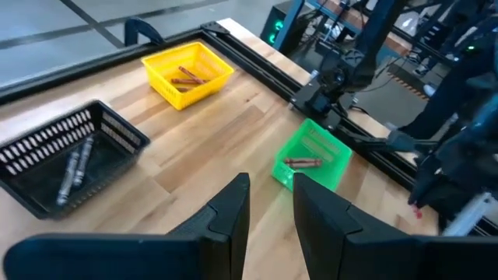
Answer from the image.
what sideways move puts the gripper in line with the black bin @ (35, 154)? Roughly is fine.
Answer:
Probably 30 centimetres to the left.
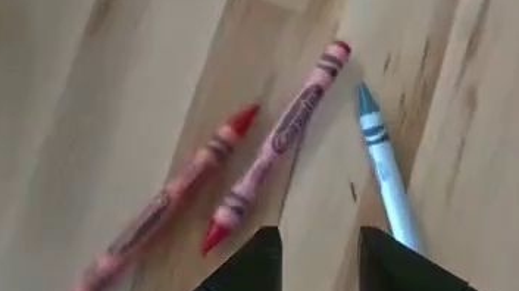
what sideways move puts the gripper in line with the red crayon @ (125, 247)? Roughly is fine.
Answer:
Probably 6 centimetres to the left.
